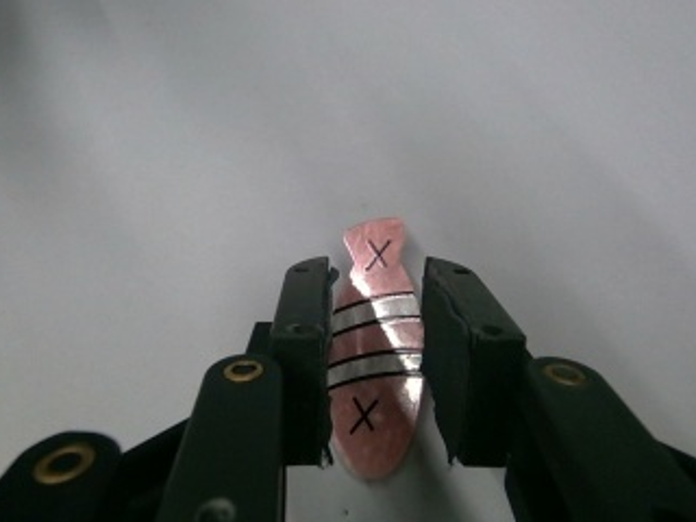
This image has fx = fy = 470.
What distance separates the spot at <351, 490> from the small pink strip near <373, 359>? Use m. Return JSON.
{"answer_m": 0.026}
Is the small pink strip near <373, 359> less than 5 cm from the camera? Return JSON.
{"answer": false}
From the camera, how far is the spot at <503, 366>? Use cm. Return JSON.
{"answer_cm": 7.0}
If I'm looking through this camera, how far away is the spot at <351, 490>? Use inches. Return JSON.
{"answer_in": 3.6}
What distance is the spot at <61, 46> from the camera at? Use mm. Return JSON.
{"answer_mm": 149}
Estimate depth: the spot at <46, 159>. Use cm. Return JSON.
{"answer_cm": 13.3}
